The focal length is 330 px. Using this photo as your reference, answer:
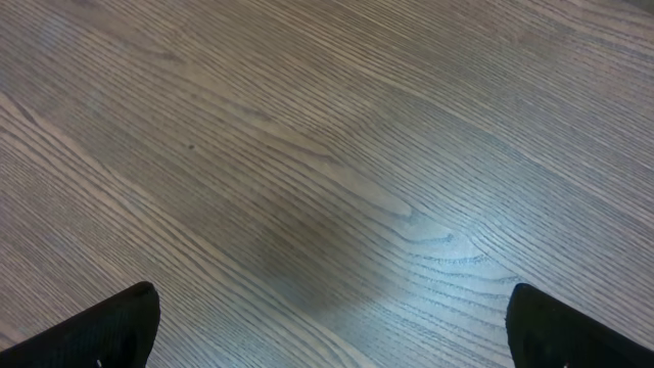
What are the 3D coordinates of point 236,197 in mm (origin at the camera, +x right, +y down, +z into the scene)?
(-81, 11, 295)

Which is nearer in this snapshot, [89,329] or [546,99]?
[89,329]

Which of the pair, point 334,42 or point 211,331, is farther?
point 334,42

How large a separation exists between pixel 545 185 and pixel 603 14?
162mm

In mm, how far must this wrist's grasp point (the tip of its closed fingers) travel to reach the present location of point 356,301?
193

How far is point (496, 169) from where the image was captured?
281 mm

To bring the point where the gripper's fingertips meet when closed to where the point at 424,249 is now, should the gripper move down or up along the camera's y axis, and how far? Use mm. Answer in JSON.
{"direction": "down", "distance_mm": 21}

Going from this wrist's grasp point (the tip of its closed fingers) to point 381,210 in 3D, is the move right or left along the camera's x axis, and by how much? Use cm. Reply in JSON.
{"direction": "right", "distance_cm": 4.6}

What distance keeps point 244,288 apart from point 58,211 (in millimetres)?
192

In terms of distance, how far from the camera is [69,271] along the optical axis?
298 mm

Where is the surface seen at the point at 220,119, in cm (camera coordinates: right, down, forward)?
(-10.0, -6.1, 30.5)

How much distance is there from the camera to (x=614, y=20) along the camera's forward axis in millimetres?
287

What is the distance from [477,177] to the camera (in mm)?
281

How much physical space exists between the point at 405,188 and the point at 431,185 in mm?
23

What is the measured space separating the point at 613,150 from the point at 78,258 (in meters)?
0.477

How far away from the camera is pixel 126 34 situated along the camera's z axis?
1.061ft

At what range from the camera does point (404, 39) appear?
30.1cm

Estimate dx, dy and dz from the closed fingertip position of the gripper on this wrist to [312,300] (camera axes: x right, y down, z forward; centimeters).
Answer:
(-1.3, 6.3, 18.4)

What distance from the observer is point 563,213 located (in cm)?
27.3

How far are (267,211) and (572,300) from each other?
0.261 m

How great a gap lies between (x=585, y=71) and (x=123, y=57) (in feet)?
1.394

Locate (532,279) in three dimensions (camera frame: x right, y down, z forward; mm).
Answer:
(167, 77, 268)

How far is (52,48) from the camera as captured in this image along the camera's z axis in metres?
0.328

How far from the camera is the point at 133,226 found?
0.298 metres

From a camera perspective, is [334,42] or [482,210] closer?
[482,210]
